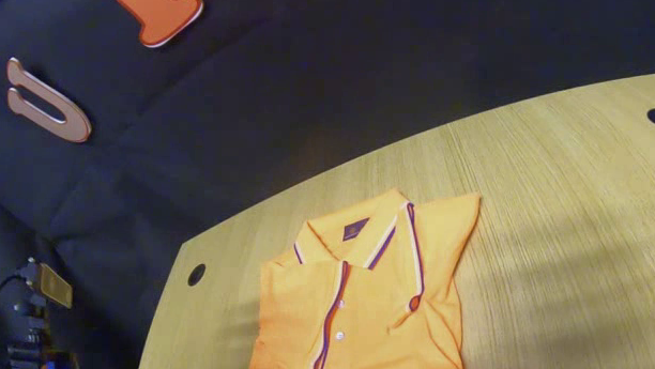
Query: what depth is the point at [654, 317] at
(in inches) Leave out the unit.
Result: 5.9
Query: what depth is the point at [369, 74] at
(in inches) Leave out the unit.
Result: 18.2
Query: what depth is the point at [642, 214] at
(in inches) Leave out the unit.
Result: 8.7
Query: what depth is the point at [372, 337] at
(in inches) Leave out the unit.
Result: 11.2
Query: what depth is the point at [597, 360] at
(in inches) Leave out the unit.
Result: 6.2
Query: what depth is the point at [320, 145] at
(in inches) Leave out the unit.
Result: 22.5
